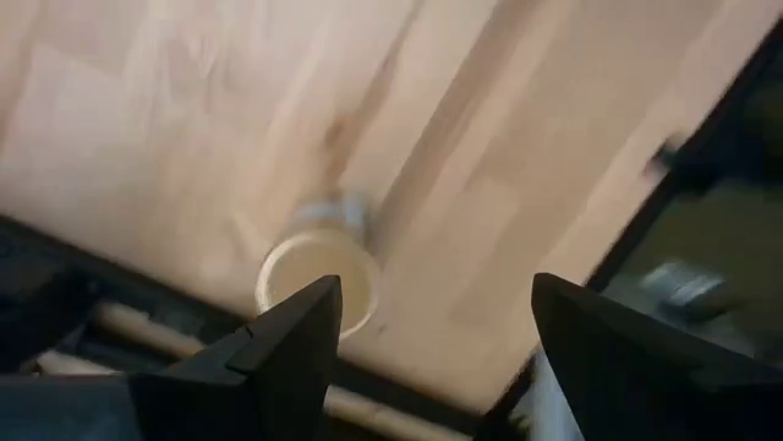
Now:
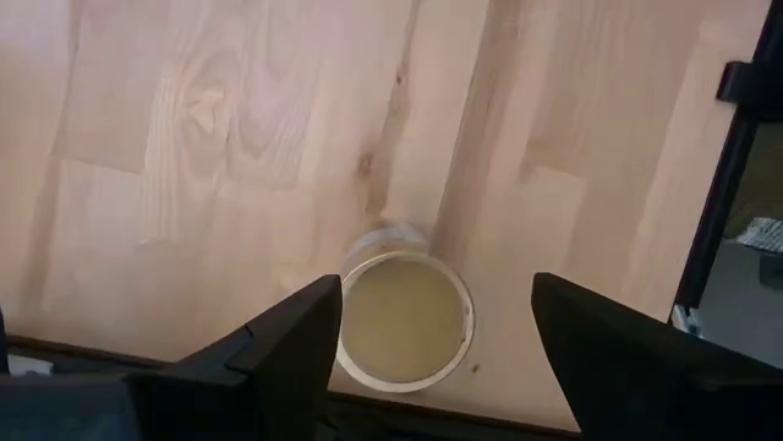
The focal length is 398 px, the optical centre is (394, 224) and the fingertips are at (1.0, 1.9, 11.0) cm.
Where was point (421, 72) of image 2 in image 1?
[408, 63]
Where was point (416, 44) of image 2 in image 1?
[411, 36]
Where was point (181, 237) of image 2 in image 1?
[146, 150]
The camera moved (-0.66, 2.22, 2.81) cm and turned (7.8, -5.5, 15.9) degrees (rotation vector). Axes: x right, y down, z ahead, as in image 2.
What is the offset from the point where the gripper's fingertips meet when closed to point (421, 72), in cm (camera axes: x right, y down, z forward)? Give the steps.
In image 1: (408, 63)
Lens distortion: small
Corrected for the turn = (408, 63) rotated by (-7.8, 5.5, -15.9) degrees = (409, 119)
Disparity in y = 119 - 72 = 47 px
Pixels from centre = 119 - 224 = -105 px
Depth = (focal length · move down - pixels from centre · move ahead) / disparity = (398 · 2.22 - (-105) · 2.81) / 47 = (883.56 - (-295.05)) / 47 = 1178.61 / 47 = 25.1 cm
Right of the camera = (x - centre x) · depth / focal length = (421 - 394) · 25.1 / 398 = 1.7 cm
Down from the camera = (y - centre y) · depth / focal length = (72 - 224) · 25.1 / 398 = -9.6 cm
Offset = (right, down, depth) - fingertips = (1.7, -9.6, 25.1) - (1.0, 1.9, 11.0) = (0.7, -11.5, 14.1) cm
Between the fingers? no
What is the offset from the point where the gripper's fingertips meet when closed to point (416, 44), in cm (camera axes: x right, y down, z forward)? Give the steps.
In image 1: (411, 36)
Lens distortion: small
Corrected for the turn = (411, 36) rotated by (-7.8, 5.5, -15.9) degrees = (405, 95)
Disparity in y = 95 - 44 = 51 px
Pixels from centre = 95 - 224 = -129 px
Depth = (focal length · move down - pixels from centre · move ahead) / disparity = (398 · 2.22 - (-129) · 2.81) / 51 = (883.56 - (-362.49)) / 51 = 1246.05 / 51 = 24.4 cm
Right of the camera = (x - centre x) · depth / focal length = (416 - 394) · 24.4 / 398 = 1.3 cm
Down from the camera = (y - centre y) · depth / focal length = (44 - 224) · 24.4 / 398 = -11.0 cm
Offset = (right, down, depth) - fingertips = (1.3, -11.0, 24.4) - (1.0, 1.9, 11.0) = (0.3, -12.9, 13.4) cm
Between the fingers? no
